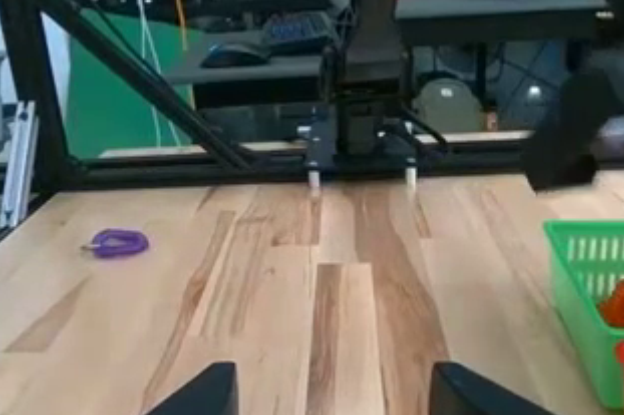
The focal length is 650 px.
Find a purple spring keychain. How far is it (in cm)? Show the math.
Location: (117, 243)
Opposite edges: (89, 243), (147, 243)
Span in the image = 147 - 89 = 58 px
True span ~ 5.6 cm
Distance from the camera = focal length * true span / span in the image = 650 * 5.6 / 58 = 62.8 cm
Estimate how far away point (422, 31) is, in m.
1.034
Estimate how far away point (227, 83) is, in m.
1.165
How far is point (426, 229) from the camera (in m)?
0.596
